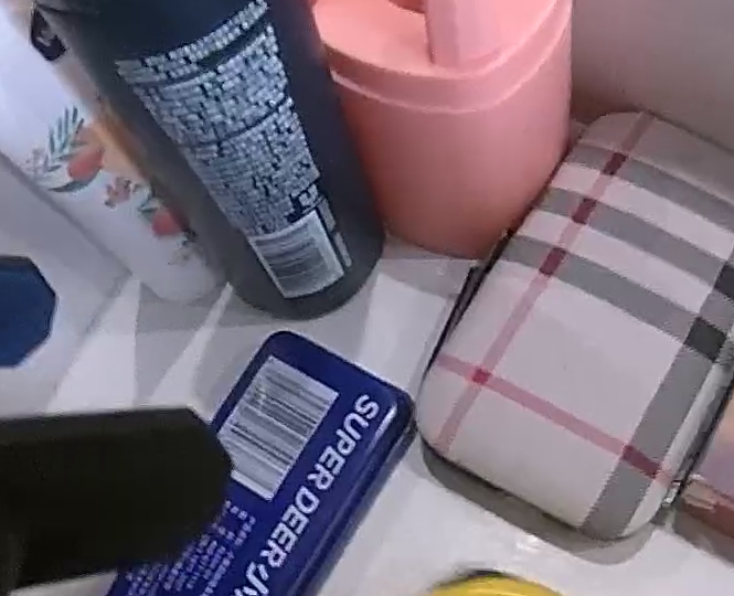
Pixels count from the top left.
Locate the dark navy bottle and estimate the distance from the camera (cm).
column 201, row 66, 12.6 centimetres
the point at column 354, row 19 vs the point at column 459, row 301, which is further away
point at column 459, row 301
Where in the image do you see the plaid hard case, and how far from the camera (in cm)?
column 609, row 342, 17.5 centimetres
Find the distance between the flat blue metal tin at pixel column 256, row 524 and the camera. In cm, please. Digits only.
17.9
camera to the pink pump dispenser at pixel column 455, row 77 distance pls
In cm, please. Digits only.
15.4
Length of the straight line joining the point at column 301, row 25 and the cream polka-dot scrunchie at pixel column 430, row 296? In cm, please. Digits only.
Not in view
